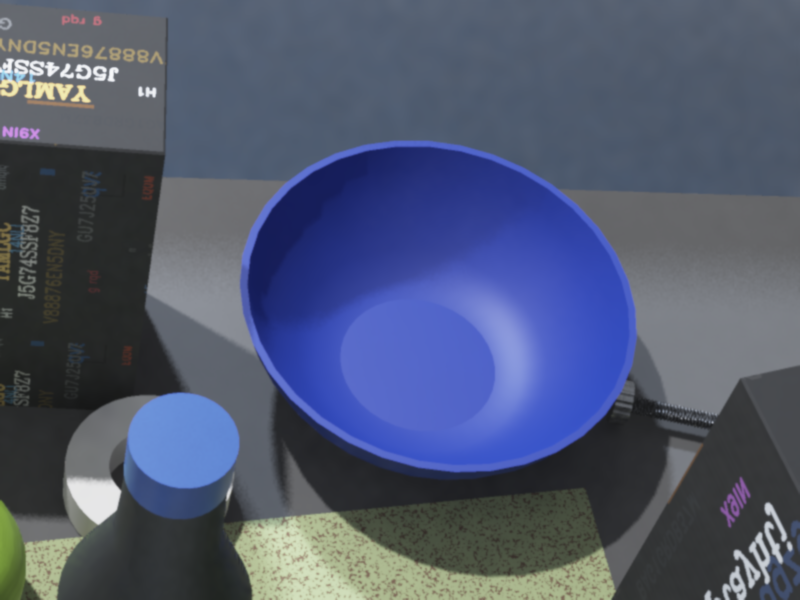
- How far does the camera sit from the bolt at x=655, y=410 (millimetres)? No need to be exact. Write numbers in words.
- eight hundred forty-one millimetres
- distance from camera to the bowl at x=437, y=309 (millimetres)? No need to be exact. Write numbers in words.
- eight hundred sixty-one millimetres
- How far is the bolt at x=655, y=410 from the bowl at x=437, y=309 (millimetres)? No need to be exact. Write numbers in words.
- one hundred four millimetres
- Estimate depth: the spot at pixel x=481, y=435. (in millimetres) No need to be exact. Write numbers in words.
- eight hundred twenty-six millimetres
